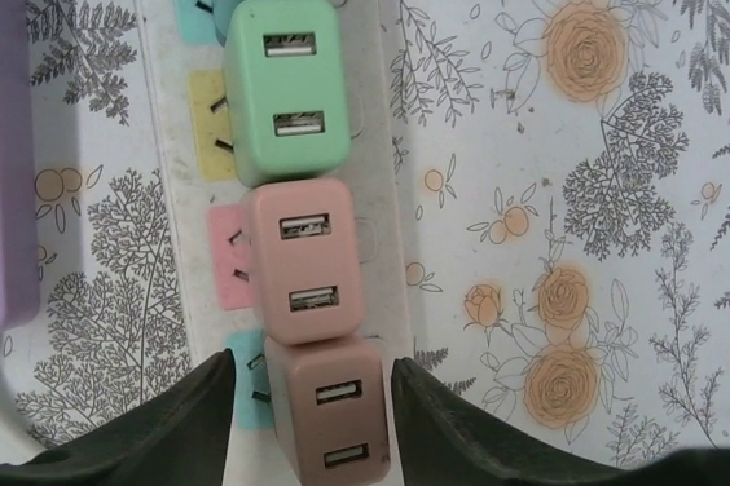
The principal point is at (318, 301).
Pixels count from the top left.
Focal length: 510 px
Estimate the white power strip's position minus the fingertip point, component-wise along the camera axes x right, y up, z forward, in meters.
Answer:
(-0.042, 0.055, 0.012)
